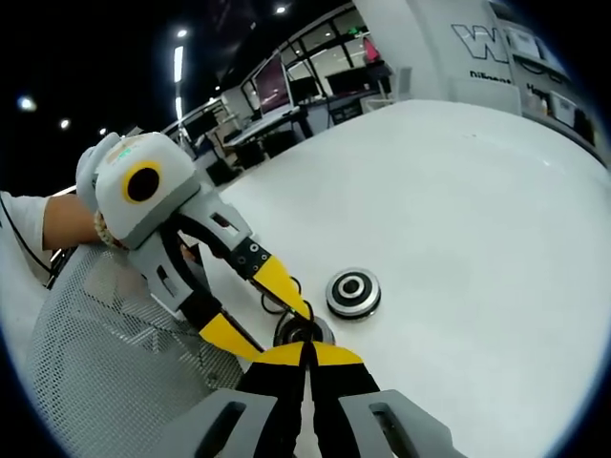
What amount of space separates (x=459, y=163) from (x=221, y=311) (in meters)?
0.379

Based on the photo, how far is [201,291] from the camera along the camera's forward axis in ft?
0.379

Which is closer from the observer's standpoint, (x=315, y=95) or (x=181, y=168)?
(x=181, y=168)

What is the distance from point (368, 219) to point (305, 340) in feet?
0.509

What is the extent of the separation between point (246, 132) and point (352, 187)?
0.591 meters

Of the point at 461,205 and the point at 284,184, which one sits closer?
the point at 461,205

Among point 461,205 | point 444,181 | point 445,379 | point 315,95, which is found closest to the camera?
point 445,379

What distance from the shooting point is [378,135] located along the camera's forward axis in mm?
446

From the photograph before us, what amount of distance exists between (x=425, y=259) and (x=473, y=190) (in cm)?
14.4

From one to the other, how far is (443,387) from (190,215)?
0.718 feet

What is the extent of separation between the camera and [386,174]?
29.2 cm

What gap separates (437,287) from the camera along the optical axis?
140mm

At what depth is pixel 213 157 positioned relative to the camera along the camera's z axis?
11.395 feet

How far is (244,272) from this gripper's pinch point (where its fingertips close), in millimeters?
62

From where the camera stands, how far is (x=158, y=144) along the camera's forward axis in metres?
0.088

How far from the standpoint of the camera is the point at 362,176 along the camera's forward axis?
12.25 inches

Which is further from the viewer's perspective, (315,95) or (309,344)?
(315,95)

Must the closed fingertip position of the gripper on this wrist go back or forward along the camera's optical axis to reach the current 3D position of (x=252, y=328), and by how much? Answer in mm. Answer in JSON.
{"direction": "forward", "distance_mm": 51}

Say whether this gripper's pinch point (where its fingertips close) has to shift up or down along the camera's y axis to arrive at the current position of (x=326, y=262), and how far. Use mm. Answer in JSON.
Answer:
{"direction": "up", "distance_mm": 40}

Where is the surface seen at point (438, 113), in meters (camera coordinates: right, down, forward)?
(0.466, -0.460, 0.499)

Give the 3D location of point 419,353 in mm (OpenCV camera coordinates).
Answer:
(78, 79, 111)

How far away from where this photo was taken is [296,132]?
2.175m

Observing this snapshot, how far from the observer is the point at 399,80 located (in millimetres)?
1331

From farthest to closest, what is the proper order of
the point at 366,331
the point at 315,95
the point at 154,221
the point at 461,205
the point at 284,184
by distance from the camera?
1. the point at 315,95
2. the point at 284,184
3. the point at 461,205
4. the point at 366,331
5. the point at 154,221

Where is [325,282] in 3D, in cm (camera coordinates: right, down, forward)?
(1.6, 3.9, 18.8)

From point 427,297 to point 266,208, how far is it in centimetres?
28.3

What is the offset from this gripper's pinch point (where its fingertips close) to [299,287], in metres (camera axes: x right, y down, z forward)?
(-0.013, -0.017, 0.068)
